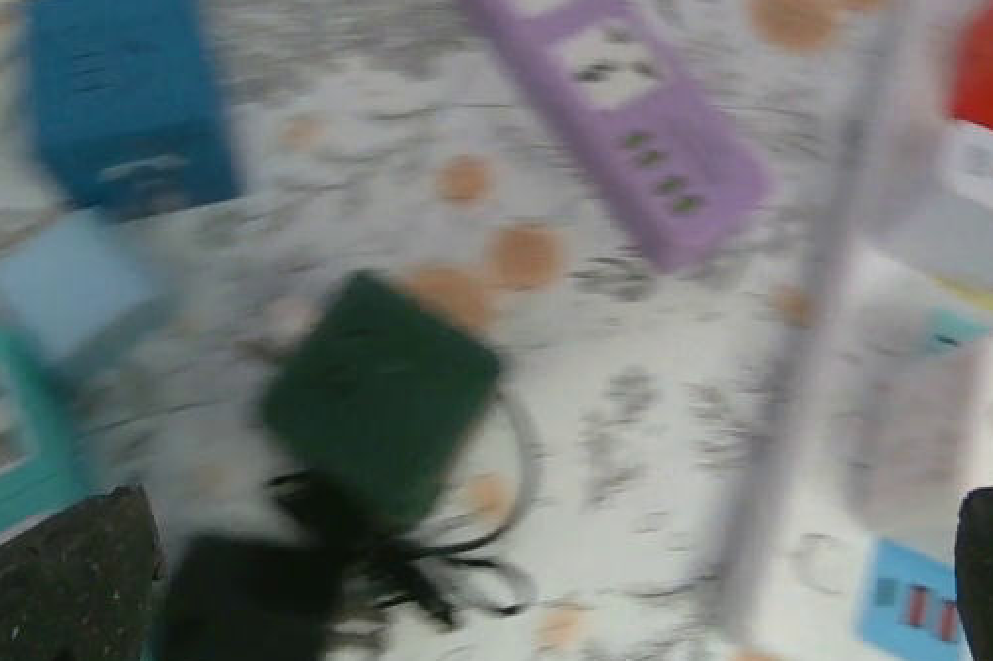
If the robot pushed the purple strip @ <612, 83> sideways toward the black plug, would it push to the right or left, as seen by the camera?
left

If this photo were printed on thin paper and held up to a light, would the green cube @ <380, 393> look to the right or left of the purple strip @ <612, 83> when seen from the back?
right

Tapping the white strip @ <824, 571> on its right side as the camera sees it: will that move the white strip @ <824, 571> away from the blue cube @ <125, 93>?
no

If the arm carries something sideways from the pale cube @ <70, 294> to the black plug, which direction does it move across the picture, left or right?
right

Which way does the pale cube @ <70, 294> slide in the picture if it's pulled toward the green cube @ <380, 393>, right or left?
right

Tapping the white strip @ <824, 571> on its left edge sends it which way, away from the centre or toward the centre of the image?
away from the centre

